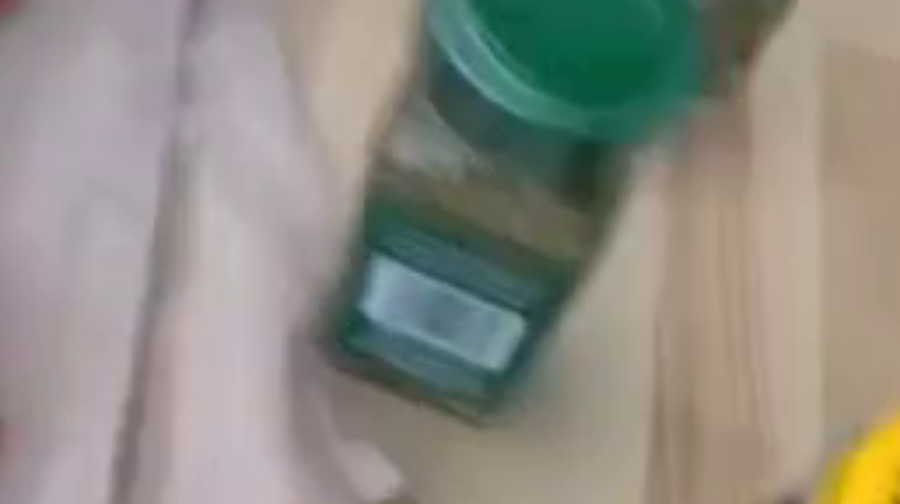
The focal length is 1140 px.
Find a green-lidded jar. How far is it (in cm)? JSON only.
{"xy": [555, 78], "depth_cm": 16.7}
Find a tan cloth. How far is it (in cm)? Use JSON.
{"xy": [85, 204], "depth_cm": 24.5}
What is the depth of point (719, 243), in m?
0.30
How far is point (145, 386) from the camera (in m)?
0.23
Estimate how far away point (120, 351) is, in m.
0.23
